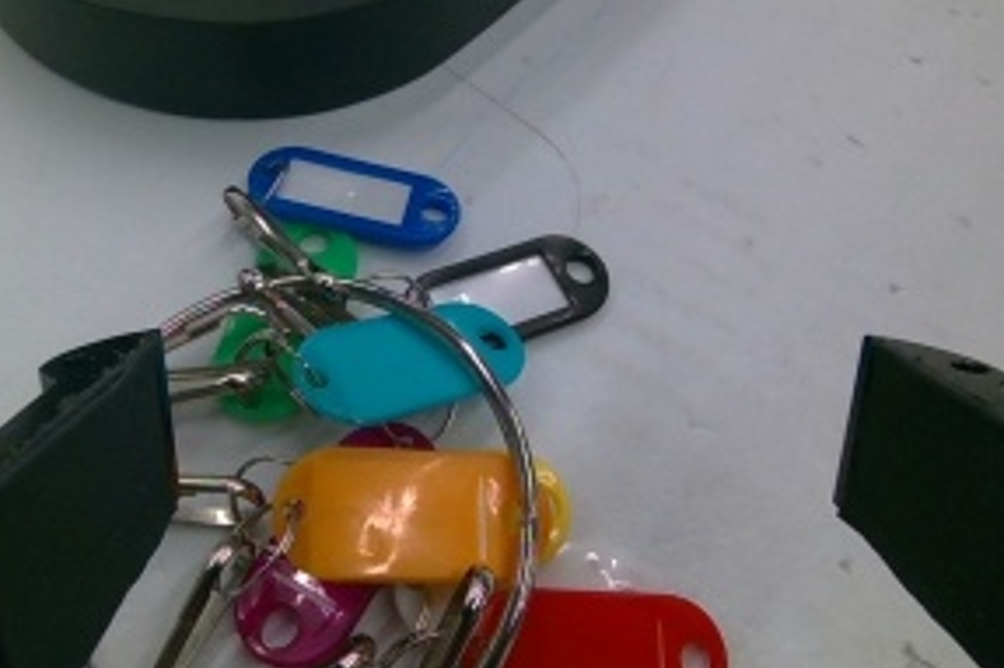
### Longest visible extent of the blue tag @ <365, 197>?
roughly 4.9 centimetres

